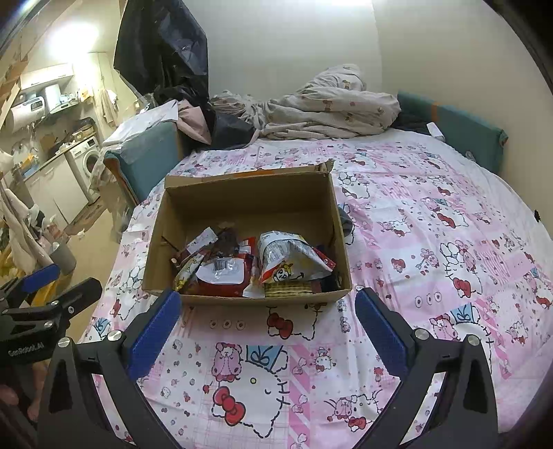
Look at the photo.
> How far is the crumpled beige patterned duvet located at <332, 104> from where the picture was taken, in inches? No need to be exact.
34
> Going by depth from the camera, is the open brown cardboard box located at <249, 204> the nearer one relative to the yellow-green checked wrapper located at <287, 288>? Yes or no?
no
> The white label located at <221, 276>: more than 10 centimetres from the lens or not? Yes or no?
yes
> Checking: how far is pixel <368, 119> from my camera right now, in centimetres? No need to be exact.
89
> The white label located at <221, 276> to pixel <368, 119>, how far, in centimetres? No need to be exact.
104
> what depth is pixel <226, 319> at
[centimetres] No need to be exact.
31
